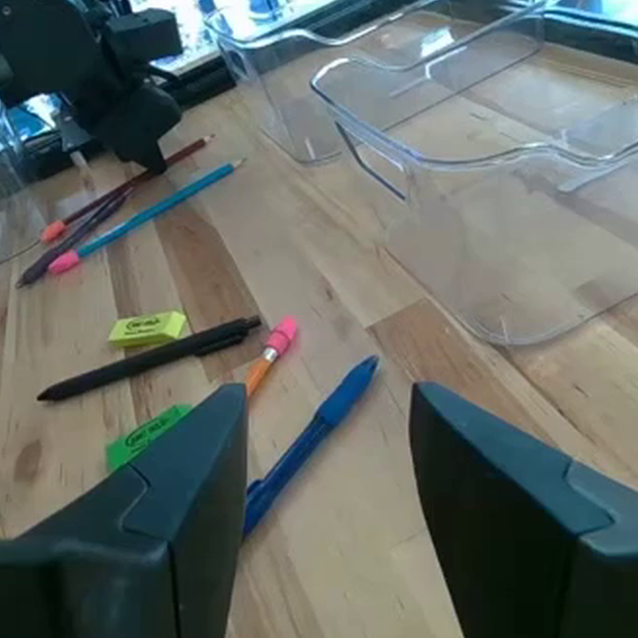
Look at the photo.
Question: To reach the blue pen at <267, 487> starting at the yellow eraser, which would be the wrong way to move in the image, right or left?
[a] left [b] right
Answer: a

Question: If this photo were rotated 180 degrees, would the blue pen at <267, 487> end up to the left or right of the yellow eraser?
[a] left [b] right
Answer: a

